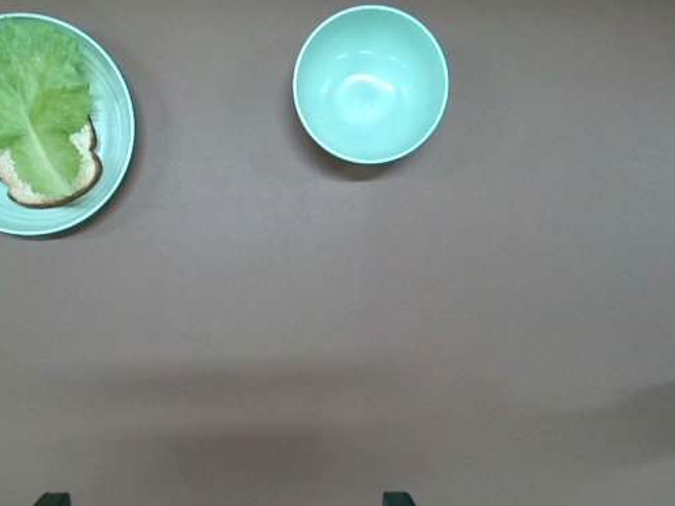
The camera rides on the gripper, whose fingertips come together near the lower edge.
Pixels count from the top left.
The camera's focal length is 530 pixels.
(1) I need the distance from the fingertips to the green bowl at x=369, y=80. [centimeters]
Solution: 44.5
